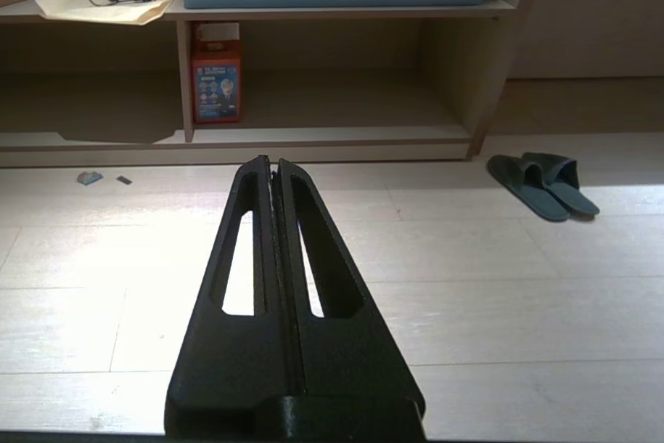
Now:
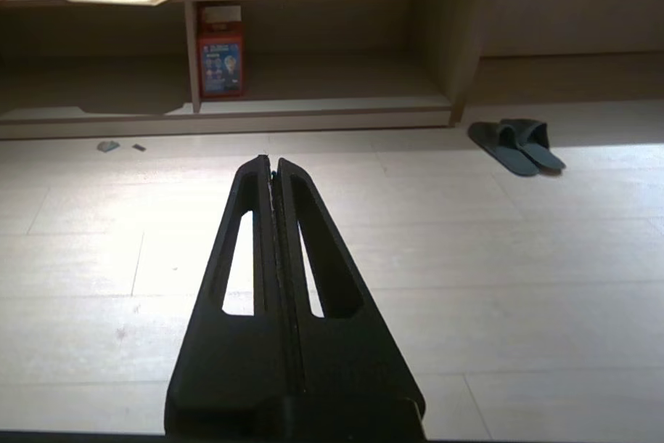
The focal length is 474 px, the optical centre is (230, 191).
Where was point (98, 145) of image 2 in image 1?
[78, 176]
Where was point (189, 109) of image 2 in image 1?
[181, 137]
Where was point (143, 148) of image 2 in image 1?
[128, 181]
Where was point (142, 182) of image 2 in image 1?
[126, 223]
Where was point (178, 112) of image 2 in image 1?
[169, 141]
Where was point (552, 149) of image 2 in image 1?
[582, 190]
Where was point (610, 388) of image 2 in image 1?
out of view
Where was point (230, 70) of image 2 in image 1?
[226, 94]
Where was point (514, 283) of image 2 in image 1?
[554, 359]
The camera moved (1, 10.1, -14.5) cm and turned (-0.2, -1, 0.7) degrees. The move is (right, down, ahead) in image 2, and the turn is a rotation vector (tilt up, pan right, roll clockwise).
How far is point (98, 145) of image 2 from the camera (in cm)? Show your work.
Same point in image 1: (78, 176)
Lens distortion: small
With the camera's turn undone = (78, 176) rotated by (0.2, 1, -0.7) degrees = (87, 176)
Parallax in y = 176 - 145 = 31 px
Pixels from centre = 176 - 191 = -15 px
Depth = (focal length · move down - pixels from centre · move ahead) / parallax = (474 · 10.1 - (-15) · (-14.5)) / 31 = (4787.4 - 217.5) / 31 = 4569.9 / 31 = 147.4 cm
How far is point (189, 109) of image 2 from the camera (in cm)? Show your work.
Same point in image 1: (181, 137)
Lens distortion: small
With the camera's turn undone = (181, 137) rotated by (0.2, 1, -0.7) degrees = (189, 136)
Parallax in y = 136 - 109 = 27 px
Pixels from centre = 136 - 191 = -55 px
Depth = (focal length · move down - pixels from centre · move ahead) / parallax = (474 · 10.1 - (-55) · (-14.5)) / 27 = (4787.4 - 797.5) / 27 = 3989.9 / 27 = 147.8 cm
